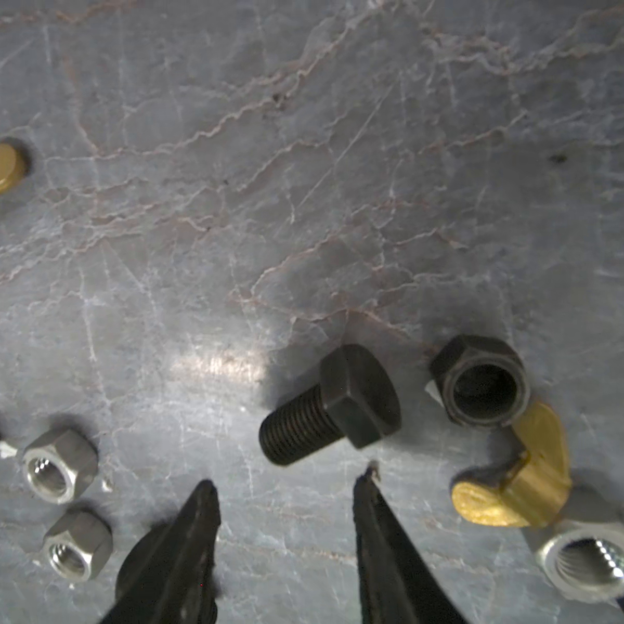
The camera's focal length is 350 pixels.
Q: Along the approach direction, how far is the black nut at (x=479, y=380) past the fingertips in meters?
A: 0.016 m
Q: Tell me how the hand must move, in its own frame, to be at the silver nut at (x=590, y=561). Use meters.
A: 0.087 m to the right / 0.018 m down / 0.006 m back
Q: need to line the fingers up with the black nut at (x=479, y=380), which way, left or right?
A: right
Q: Can you tell me the distance from the gripper's fingers to the brass wing nut at (x=522, y=476) in meters?
A: 0.065 m
Q: how far to strafe and how far to raise or lower to aim at the black bolt at (x=330, y=405)
Use meters.
A: 0.013 m to the right / 0.026 m up
Q: If the hand keeps moving straight where it points, how far until the fingertips are level with the black bolt at (x=330, y=405) in meters?
A: 0.005 m
